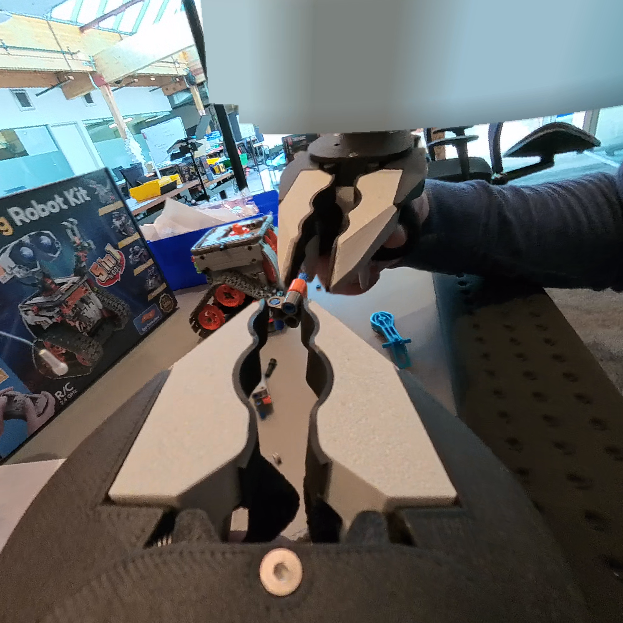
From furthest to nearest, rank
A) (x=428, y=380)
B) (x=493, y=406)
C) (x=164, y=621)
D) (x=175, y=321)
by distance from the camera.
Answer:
(x=175, y=321)
(x=428, y=380)
(x=493, y=406)
(x=164, y=621)

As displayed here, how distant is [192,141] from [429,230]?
3.23 meters

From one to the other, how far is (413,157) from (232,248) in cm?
24.5

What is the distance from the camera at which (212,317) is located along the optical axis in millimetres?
449

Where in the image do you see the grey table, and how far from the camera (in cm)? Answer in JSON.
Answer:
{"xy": [417, 307], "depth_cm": 41.3}

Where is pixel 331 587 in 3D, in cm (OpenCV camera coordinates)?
(0.3, 3.9, 4.5)

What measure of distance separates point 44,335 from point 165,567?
42.6 cm

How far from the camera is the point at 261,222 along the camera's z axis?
458 mm

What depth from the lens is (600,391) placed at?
0.24 meters

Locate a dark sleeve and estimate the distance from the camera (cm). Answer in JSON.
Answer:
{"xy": [533, 233], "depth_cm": 32.6}

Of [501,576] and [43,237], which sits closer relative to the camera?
[501,576]

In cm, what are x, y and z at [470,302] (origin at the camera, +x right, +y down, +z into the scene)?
(16.1, -0.8, 36.0)

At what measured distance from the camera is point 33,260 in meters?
0.36

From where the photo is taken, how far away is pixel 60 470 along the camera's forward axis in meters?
0.06

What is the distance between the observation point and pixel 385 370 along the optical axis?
0.10m

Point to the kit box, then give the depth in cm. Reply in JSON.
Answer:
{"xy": [36, 298], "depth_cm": 35.8}

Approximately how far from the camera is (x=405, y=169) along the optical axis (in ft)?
0.72

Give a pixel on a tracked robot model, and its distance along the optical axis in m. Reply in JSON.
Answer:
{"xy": [230, 268], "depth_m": 0.435}

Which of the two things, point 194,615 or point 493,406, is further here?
point 493,406

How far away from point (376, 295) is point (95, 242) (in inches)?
14.99

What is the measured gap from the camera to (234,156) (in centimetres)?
157.2
